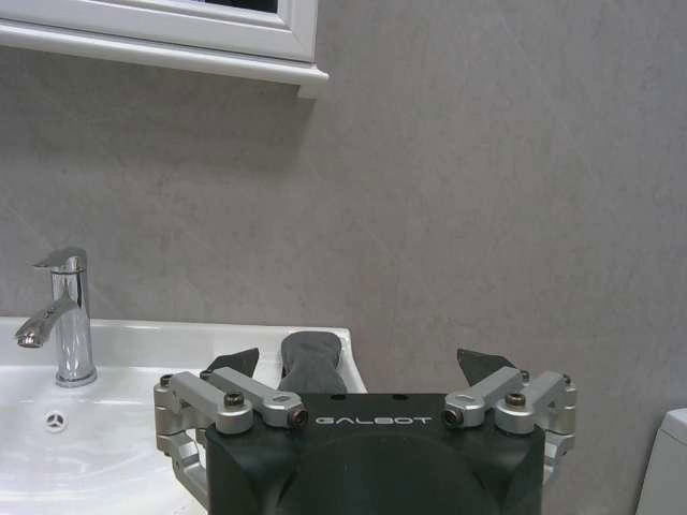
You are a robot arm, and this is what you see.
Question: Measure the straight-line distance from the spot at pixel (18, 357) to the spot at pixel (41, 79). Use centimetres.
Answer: 39.0 cm.

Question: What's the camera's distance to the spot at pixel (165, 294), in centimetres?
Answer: 64.3 cm.

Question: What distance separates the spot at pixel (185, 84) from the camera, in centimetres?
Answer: 58.5 cm.

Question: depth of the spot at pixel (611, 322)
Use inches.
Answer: 30.7 in.

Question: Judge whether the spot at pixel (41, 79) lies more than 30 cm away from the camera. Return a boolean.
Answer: True

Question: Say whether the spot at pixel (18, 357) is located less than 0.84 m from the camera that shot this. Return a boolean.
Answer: True

